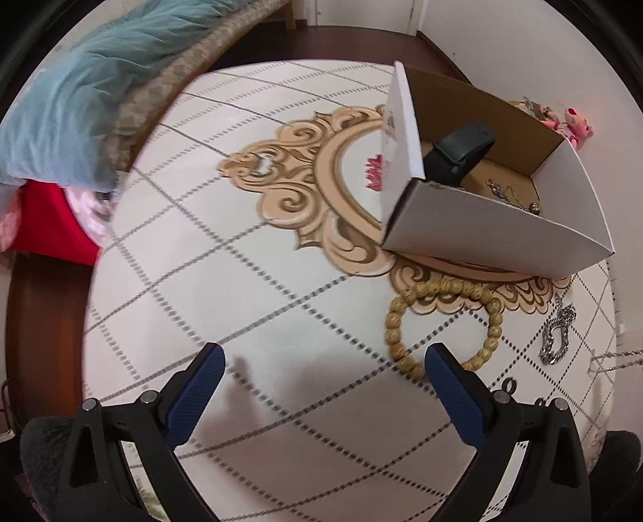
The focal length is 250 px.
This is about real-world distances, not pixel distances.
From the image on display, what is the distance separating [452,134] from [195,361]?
19.0 cm

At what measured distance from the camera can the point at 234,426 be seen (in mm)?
119

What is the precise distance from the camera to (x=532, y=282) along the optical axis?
0.488ft

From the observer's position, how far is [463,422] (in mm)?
66

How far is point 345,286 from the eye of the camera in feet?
0.484

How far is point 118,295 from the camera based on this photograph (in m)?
0.141

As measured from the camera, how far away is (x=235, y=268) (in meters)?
0.150

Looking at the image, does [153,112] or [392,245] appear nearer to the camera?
[392,245]

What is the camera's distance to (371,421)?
0.123m

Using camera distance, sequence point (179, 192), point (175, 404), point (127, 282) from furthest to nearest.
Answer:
point (179, 192) > point (127, 282) > point (175, 404)

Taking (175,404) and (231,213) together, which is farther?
(231,213)

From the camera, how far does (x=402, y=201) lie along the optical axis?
103mm

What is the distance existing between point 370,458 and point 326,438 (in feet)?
0.100

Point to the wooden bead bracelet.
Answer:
(441, 321)

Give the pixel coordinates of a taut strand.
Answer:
(614,355)

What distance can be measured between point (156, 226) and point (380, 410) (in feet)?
0.670

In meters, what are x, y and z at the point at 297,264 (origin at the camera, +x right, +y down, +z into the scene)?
(-0.016, -0.006, 0.152)

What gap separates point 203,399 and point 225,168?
0.169 meters

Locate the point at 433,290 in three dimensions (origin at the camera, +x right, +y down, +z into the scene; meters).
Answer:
(0.069, 0.011, 0.145)
